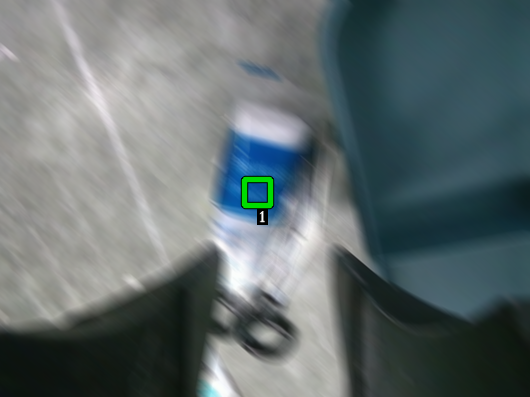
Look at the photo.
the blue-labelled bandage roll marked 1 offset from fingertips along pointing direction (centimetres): 1.4
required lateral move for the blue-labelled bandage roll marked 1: left
